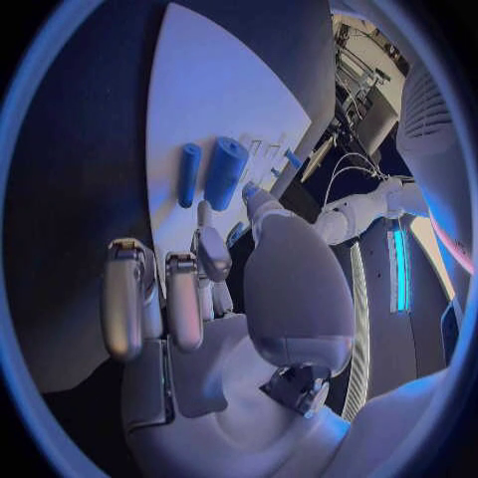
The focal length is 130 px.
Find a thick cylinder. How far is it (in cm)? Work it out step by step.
Location: (226, 172)
Endpoints: (208, 168), (238, 180)
Size in the image = sqrt((238 - 208)^2 + (180 - 168)^2) = 32 px
True size ≈ 3.1 cm
Distance = focal length * true size / size in the image = 130 * 3.1 / 32 = 12.6 cm
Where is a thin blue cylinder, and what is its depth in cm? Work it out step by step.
Location: (190, 174)
Endpoints: (185, 208), (192, 144)
Size in the image = sqrt((192 - 185)^2 + (208 - 144)^2) = 64 px
True size ≈ 4.9 cm
Distance = focal length * true size / size in the image = 130 * 4.9 / 64 = 10.0 cm
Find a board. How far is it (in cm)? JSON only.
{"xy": [214, 90], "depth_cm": 7.6}
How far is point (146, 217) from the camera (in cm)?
11.4
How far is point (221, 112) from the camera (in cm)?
9.6
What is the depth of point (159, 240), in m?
0.15
